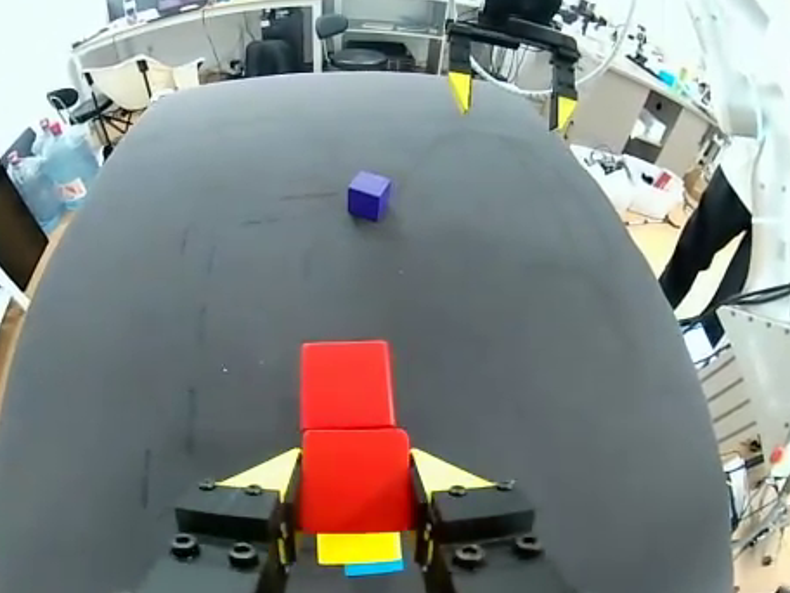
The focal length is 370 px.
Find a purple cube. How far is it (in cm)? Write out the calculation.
Position in the image: (369, 188)
Opposite edges: (363, 217), (372, 174)
Span in pixels = √((372 - 363)² + (217 - 174)²) = 44 px
Actual span ≈ 4.0 cm
Distance = focal length × actual span / span in pixels = 370 × 4.0 / 44 = 33.6 cm
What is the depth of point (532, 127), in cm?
47.2
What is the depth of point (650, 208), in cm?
155.7
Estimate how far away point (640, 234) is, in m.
1.530
